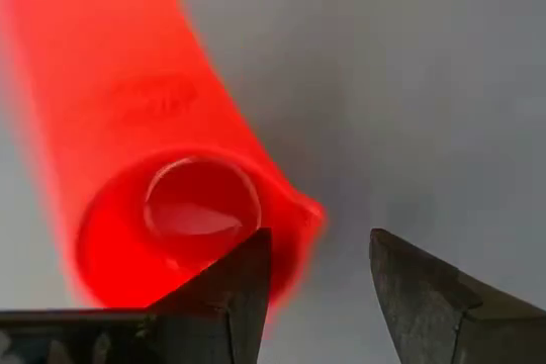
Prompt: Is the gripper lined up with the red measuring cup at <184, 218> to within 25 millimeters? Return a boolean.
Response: False

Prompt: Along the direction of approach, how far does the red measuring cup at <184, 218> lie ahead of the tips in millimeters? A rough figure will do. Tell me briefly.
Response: 9 millimeters more.

